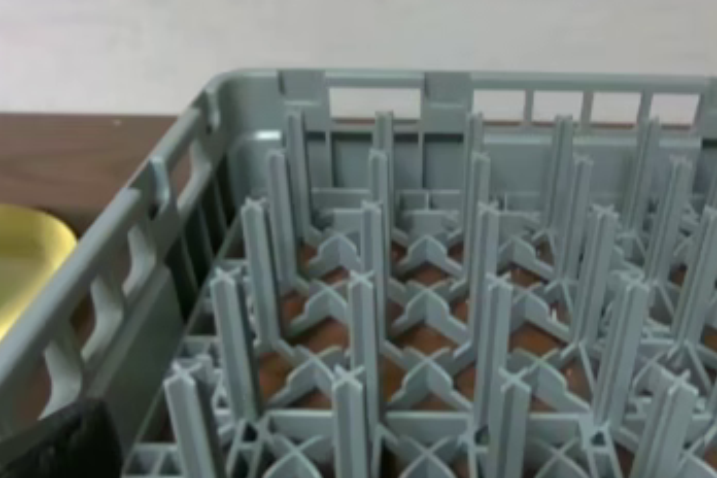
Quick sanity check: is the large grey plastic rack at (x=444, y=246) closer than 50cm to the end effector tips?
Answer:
yes
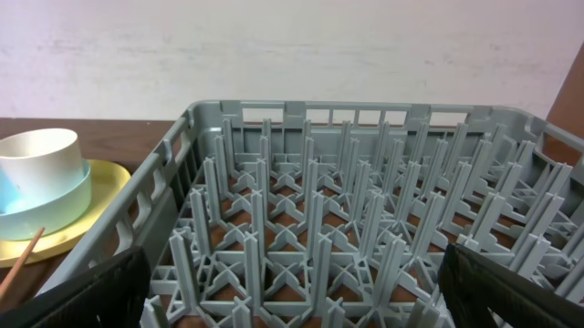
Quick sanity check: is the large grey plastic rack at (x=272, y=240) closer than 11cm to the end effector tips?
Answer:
no
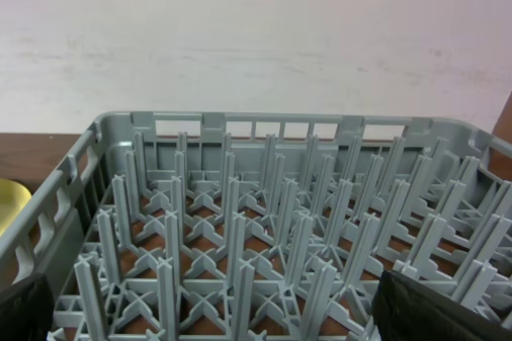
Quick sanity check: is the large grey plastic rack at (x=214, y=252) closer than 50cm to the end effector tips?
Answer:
yes
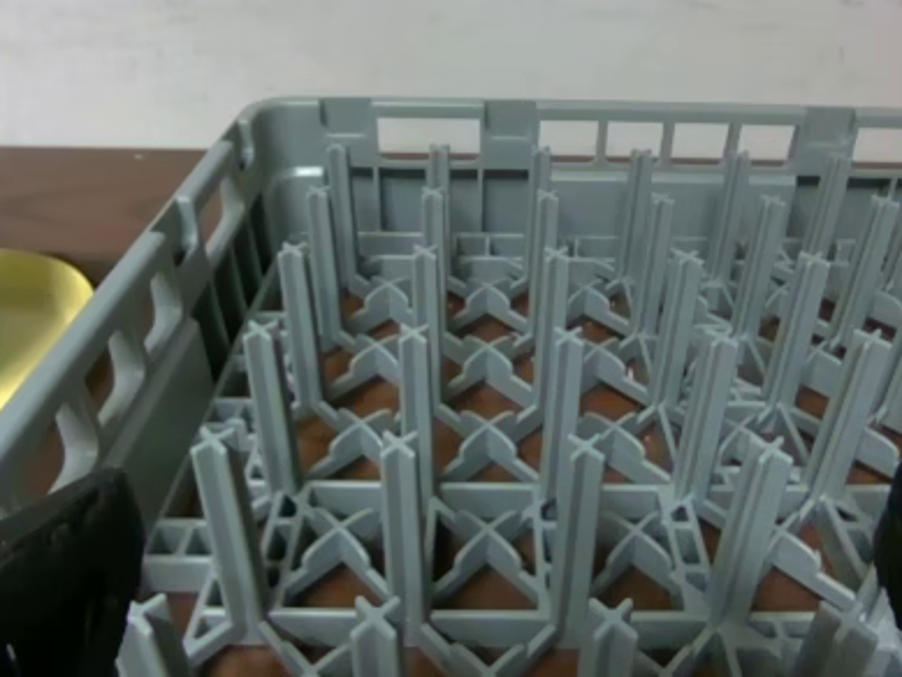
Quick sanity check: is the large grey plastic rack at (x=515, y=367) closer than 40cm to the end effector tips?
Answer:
yes
